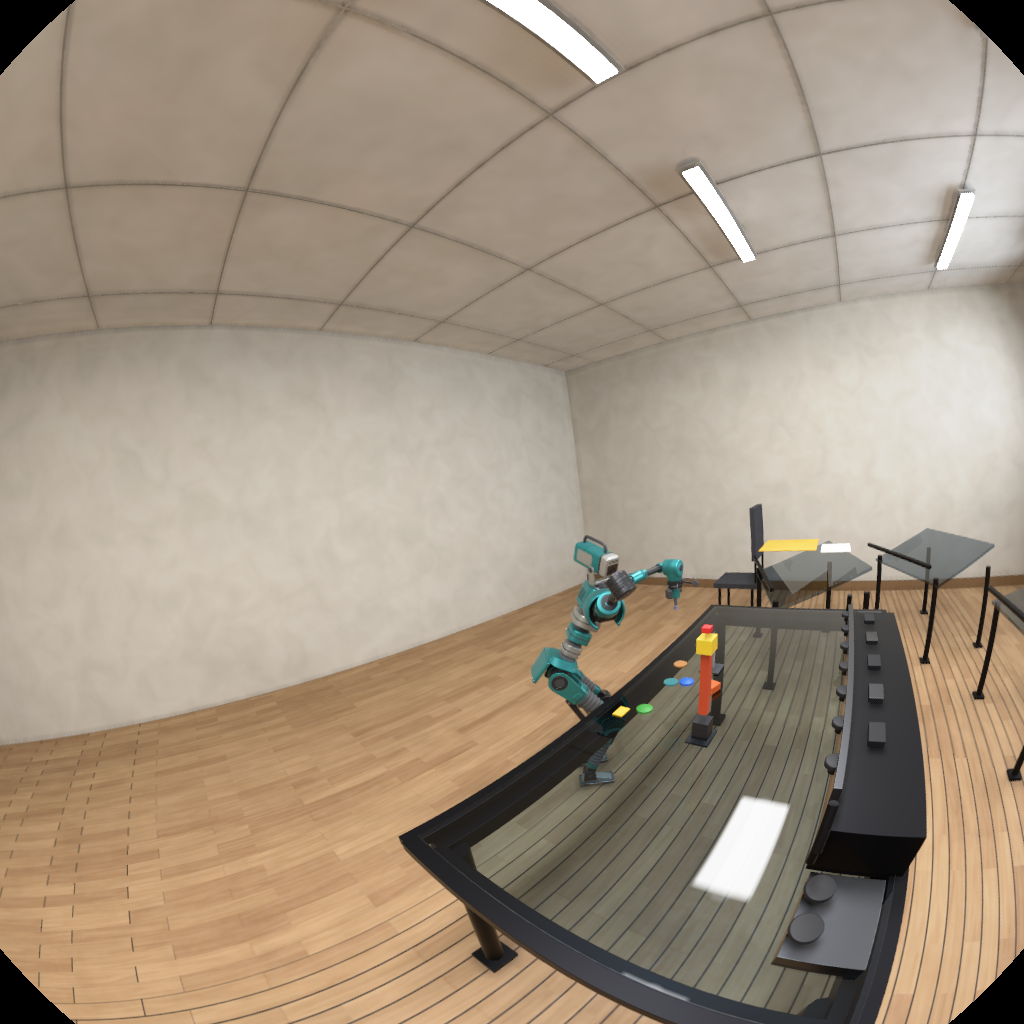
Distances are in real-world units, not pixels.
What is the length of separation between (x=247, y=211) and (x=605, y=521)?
607.4 centimetres

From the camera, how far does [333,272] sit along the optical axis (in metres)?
2.693

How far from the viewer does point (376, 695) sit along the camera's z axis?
319.2cm

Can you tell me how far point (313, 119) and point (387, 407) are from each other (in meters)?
3.269

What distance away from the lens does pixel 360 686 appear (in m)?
3.380

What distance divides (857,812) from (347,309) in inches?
178.94

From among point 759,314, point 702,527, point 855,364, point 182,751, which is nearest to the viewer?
point 182,751

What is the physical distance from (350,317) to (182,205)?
226.3cm

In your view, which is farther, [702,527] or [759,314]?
[702,527]

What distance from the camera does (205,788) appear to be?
5.377 feet

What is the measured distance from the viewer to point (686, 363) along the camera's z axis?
5.099 metres

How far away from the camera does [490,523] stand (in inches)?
208.76

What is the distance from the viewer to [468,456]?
16.709ft

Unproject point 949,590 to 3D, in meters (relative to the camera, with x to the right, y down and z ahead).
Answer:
(5.157, 0.925, 2.697)

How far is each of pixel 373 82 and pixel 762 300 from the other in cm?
449.5

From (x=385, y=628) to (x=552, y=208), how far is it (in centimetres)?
422.6

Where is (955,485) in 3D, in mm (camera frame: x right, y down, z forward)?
(5150, -308, 2658)

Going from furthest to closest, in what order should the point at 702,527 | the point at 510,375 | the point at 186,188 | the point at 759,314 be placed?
the point at 510,375
the point at 702,527
the point at 759,314
the point at 186,188

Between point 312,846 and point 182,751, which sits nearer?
point 312,846

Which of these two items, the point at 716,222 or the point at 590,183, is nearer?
the point at 590,183

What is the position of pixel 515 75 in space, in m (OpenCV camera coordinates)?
(0.016, -2.049, 1.106)

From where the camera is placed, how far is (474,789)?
1914 millimetres

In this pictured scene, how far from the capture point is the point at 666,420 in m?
5.461
